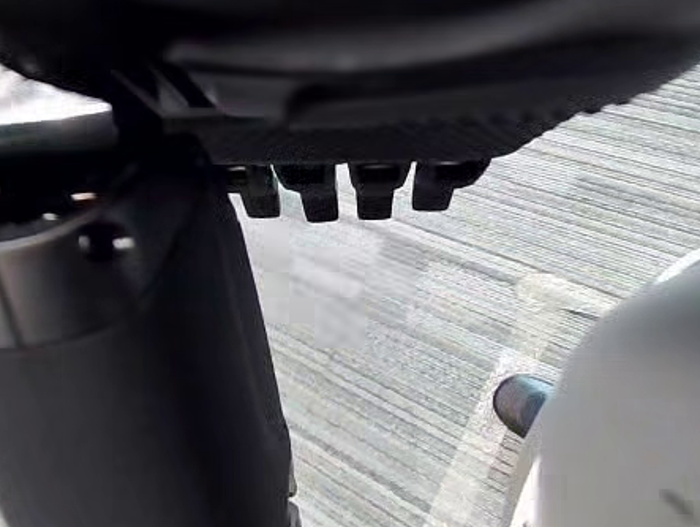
The depth of the point at (642,127) is 54.9 cm.
Measured point to point, the point at (642,127) and the point at (226,401) are 61.6 cm apart.
Comparing the point at (343,125) with the point at (446,333), the object at greater depth is the point at (446,333).
The nearer to the camera, of the point at (305,159) and the point at (477,505), is the point at (305,159).
From the lens, the point at (226,401) is about 6.0 cm away.
The z-distance from the camera to the point at (678,95) is 54.4 cm.
The direct distance between the point at (343,125) and the point at (446,333) works out to 53.4 cm.
